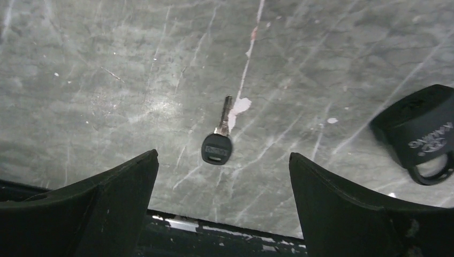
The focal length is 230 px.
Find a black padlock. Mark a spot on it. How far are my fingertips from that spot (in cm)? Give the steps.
Where the fingertips would meet: at (222, 156), depth ≈ 14.9 cm
Black padlock: at (413, 126), depth ≈ 17.2 cm
Ahead = object depth − fingertip depth = 17.2 − 14.9 = 2.3 cm
Right of the fingertips ≈ 14.2 cm
Down from the fingertips ≈ -2.0 cm
Straight-line distance = √(ahead² + right² + down²) = √(2.3² + 14.2² + (-2.0)²) = 14.5 cm
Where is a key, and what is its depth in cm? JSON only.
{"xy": [216, 144], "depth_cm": 20.6}
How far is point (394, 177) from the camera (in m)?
0.22
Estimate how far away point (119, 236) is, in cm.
9.9
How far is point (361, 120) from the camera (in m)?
0.20
